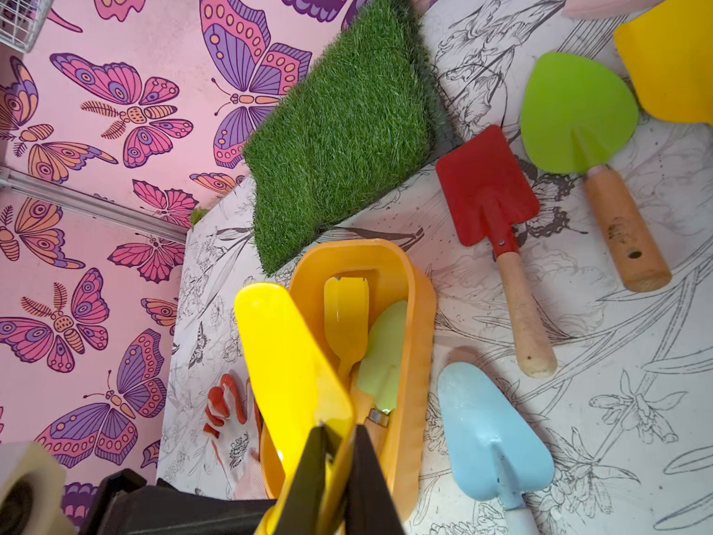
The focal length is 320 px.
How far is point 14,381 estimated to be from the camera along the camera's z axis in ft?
1.784

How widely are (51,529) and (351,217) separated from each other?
0.352 metres

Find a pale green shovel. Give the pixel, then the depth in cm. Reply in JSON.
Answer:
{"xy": [386, 354], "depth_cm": 32.2}

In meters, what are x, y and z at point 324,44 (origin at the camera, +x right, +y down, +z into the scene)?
(-0.049, -0.311, 0.467)

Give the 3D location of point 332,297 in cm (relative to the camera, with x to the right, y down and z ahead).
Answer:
(-2.8, 3.1, 35.6)

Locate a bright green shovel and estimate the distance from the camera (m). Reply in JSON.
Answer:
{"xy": [575, 110], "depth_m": 0.260}

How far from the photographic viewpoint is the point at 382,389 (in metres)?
0.314

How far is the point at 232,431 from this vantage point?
0.458 meters

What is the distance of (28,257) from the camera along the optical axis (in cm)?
60.6

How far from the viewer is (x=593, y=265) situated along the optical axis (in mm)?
239

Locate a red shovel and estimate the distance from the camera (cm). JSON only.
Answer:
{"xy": [486, 188], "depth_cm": 29.1}

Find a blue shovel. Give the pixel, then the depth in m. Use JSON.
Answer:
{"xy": [489, 442], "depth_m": 0.253}

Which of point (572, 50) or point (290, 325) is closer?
point (290, 325)

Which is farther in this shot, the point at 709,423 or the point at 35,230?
the point at 35,230

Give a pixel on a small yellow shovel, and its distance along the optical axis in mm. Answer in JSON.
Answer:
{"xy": [345, 319], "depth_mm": 352}

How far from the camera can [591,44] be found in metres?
0.273

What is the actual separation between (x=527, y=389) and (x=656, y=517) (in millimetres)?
84

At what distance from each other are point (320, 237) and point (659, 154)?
33.6 cm

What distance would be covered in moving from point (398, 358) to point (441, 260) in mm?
100

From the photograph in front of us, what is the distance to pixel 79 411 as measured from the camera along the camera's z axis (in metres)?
0.602

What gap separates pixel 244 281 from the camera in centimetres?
55.5

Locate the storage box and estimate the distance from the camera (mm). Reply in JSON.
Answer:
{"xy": [423, 325], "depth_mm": 272}
